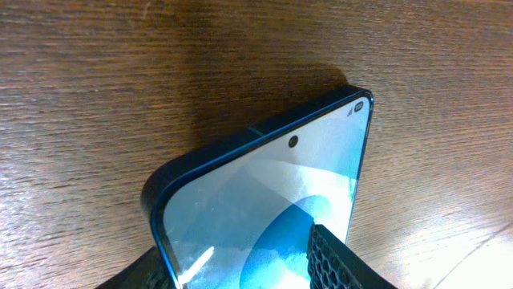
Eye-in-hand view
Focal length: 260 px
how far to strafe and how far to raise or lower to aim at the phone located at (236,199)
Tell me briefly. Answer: Go 0.5 cm left and 2.5 cm up.
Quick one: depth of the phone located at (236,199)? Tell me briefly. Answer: Its depth is about 7.5 cm.
